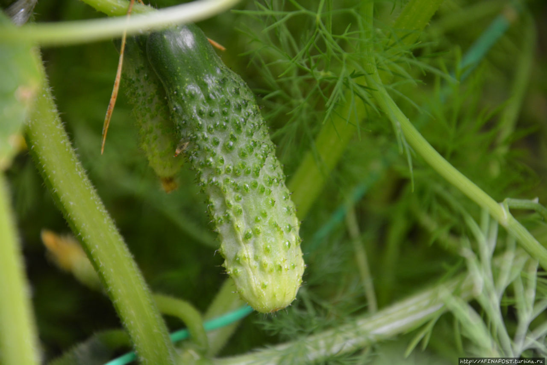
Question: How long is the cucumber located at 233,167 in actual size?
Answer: Approximately 9.0 centimetres

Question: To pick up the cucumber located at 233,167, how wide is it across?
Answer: Approximately 2.5 centimetres

